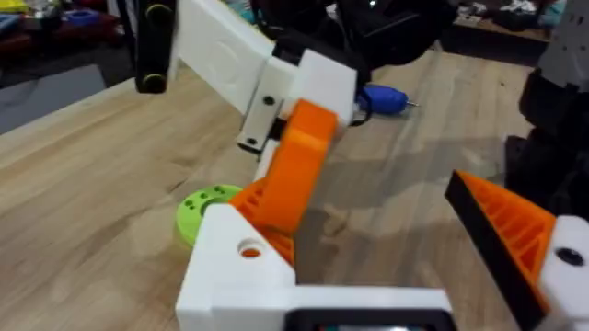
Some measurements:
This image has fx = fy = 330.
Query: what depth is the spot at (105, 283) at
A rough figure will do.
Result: 32 centimeters
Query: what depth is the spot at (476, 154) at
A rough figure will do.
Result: 51 centimeters
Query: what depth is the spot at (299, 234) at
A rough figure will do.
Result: 38 centimeters
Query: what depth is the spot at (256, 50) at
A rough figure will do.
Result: 22 centimeters
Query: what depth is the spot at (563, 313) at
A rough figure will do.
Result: 9 centimeters
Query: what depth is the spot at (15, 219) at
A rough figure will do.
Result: 38 centimeters
